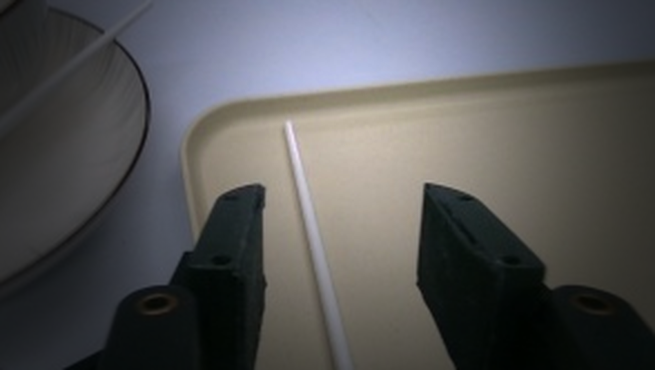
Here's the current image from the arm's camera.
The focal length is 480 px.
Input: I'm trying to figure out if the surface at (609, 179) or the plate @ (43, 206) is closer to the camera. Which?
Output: The plate @ (43, 206).
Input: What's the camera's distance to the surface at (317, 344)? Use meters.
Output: 0.168 m.
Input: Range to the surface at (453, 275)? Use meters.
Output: 0.089 m.
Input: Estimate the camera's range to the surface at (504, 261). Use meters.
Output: 0.076 m.
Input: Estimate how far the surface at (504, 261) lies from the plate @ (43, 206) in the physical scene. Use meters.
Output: 0.177 m.
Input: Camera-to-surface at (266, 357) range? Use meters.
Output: 0.162 m.
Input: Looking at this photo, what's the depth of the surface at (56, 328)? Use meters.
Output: 0.159 m.
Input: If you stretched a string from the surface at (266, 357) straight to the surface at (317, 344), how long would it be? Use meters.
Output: 0.019 m.
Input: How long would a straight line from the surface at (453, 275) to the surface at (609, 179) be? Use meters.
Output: 0.198 m.
